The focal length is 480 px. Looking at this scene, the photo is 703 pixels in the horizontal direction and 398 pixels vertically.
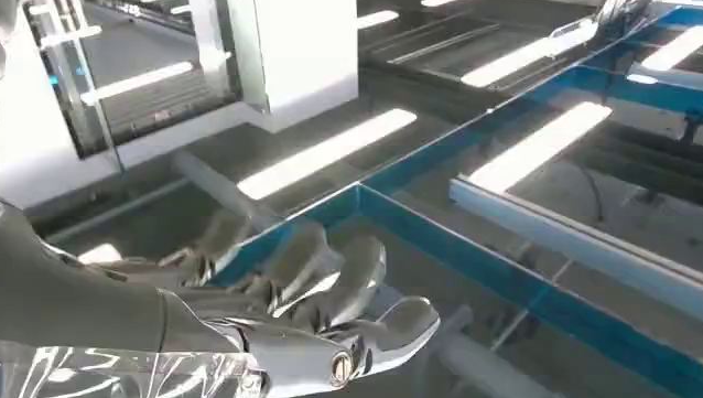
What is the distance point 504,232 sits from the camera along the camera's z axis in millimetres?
2528

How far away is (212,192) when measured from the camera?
3.064 m

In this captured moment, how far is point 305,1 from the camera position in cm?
329.4

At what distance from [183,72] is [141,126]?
59.1 centimetres

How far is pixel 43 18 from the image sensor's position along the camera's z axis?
8.478ft

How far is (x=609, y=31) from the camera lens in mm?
4236

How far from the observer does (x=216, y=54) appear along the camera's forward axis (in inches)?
141.84

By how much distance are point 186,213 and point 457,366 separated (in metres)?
1.878

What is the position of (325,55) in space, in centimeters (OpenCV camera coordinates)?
(-20.3, -110.0, 361.8)

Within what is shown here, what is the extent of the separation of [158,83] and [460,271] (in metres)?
2.570

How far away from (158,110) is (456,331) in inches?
101.11

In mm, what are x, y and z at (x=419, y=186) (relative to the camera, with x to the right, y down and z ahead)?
(391, -73, 2839)

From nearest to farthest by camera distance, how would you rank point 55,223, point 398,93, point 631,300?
point 631,300 → point 55,223 → point 398,93

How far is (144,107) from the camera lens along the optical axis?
3.342m

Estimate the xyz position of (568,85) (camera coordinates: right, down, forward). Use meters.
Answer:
(1.629, -0.862, 3.697)

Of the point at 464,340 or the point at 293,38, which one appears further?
the point at 293,38

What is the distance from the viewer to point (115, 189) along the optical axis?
315.4cm

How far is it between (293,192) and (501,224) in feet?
3.853

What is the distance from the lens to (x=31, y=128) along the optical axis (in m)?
2.723

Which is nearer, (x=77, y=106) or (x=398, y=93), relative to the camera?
(x=77, y=106)

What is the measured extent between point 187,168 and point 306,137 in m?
0.898

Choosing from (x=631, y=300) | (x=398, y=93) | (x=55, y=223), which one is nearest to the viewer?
(x=631, y=300)

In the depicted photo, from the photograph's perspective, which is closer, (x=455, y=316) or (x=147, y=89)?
(x=455, y=316)
